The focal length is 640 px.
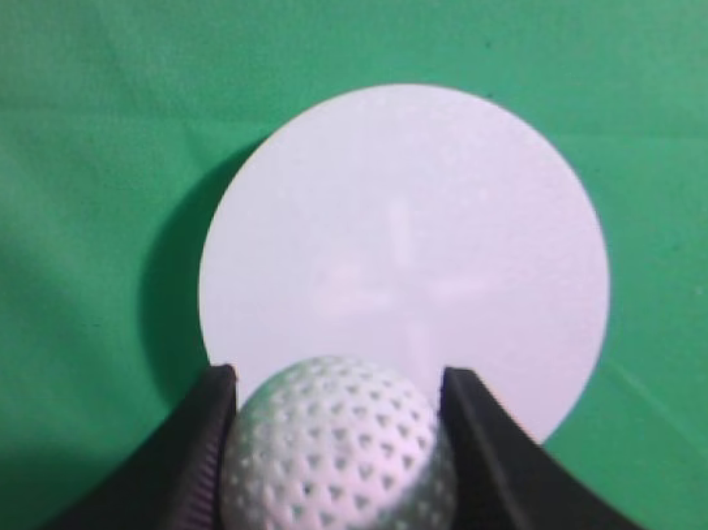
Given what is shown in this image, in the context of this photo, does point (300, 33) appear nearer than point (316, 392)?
No

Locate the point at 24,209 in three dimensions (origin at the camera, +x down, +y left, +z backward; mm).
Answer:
(-18, 103, -199)

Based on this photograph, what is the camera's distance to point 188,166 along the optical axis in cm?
19.7

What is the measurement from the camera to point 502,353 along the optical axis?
19.2 centimetres

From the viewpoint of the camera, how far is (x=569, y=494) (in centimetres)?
8.0

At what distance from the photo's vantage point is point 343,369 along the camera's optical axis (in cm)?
10.1

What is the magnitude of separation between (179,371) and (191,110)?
8.2cm

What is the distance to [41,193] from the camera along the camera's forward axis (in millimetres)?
198

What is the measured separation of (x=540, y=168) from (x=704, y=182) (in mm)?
50

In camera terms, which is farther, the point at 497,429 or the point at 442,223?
the point at 442,223

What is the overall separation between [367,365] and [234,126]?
117mm

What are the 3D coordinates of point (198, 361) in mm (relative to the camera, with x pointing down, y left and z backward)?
(30, 48, -199)

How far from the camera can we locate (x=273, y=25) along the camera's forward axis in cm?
19.6

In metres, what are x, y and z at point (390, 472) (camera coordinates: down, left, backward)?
(0.029, -0.005, -0.091)

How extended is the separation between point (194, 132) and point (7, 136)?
0.195 ft

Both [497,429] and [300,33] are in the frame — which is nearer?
[497,429]

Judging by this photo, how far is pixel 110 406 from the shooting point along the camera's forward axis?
19.9cm

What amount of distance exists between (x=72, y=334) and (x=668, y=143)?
190 mm

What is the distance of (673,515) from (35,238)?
0.690ft

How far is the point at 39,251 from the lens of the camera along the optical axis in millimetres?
199

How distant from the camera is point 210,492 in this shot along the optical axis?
89mm
